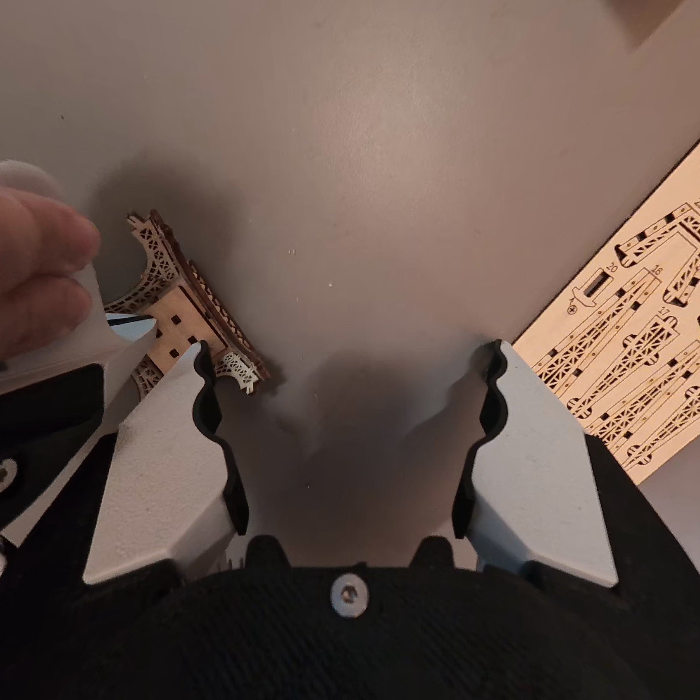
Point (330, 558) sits 18 centimetres from the camera.
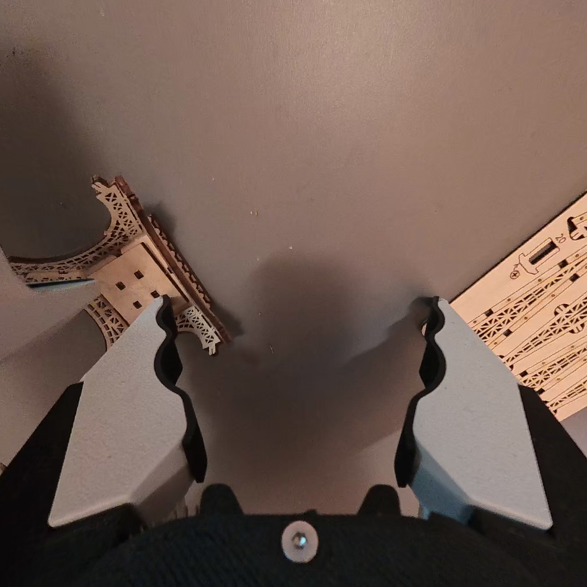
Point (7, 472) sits 6 centimetres from the camera.
